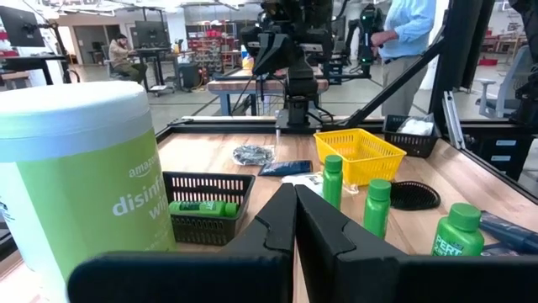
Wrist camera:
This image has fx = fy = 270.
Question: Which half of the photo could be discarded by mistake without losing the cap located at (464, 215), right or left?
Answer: left

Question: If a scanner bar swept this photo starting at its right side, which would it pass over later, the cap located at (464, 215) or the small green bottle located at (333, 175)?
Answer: the small green bottle

